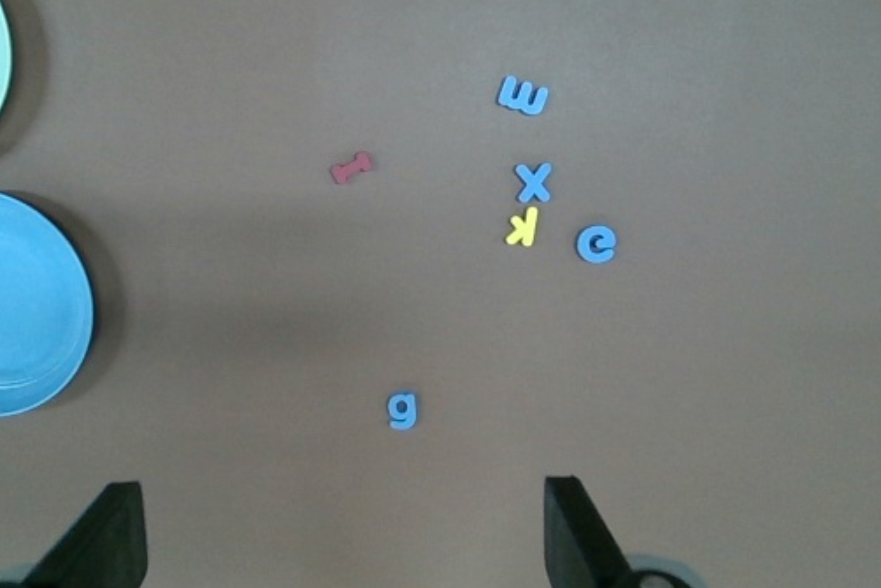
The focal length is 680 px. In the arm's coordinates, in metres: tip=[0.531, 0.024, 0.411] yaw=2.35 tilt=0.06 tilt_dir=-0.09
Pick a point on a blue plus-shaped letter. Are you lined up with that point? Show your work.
Blue plus-shaped letter: pixel (534, 178)
Spot straight below the gripper: (396, 236)
Gap right in the picture ≈ 0.114 m
Gap up in the picture ≈ 0.049 m
Picture right, in the arm's axes = (cos(yaw), sin(yaw)) = (cos(2.35), sin(2.35)) = (-0.703, 0.711)
Picture up, in the arm's axes = (-sin(yaw), cos(yaw)) = (-0.711, -0.703)
Move = gap right × picture right + gap up × picture up = 0.114 × (-0.703, 0.711) + 0.049 × (-0.711, -0.703) = (-0.115, 0.047) m
New position = tip + move = (0.531, 0.024) + (-0.115, 0.047) = (0.416, 0.071) m
Length of the move = √((-0.115)² + 0.047²) = 0.124 m
Lined up (within 0.02 m)? 0.124 ≥ 0.02, so no
